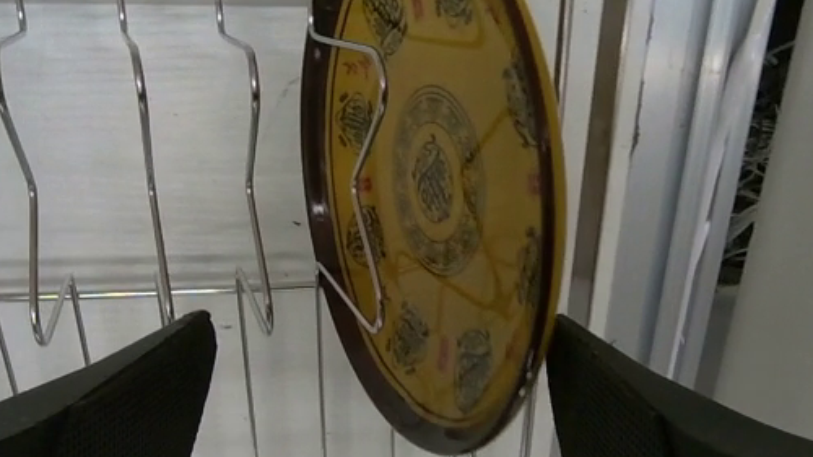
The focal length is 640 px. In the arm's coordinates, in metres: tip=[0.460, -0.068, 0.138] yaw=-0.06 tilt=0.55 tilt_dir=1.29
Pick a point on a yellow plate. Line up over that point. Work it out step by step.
Yellow plate: pixel (446, 166)
Going straight down, the gripper lands at: (361, 241)
Error right in the image: about 0.020 m
Error up in the image: about 0.033 m
Image right, in the arm's axes = (cos(yaw), sin(yaw)) = (cos(-0.06), sin(-0.06)) = (0.998, -0.060)
Image up, in the arm's axes = (-sin(yaw), cos(yaw)) = (0.060, 0.998)
Move = error right * image right + error up * image up = 0.020 * (0.998, -0.060) + 0.033 * (0.060, 0.998) = (0.022, 0.032) m
New position = tip + move = (0.460, -0.068) + (0.022, 0.032) = (0.482, -0.036) m
Length of the move = sqrt(0.022^2 + 0.032^2) = 0.039 m
Lined up already (within 0.02 m)? 0.039 >= 0.02, so no
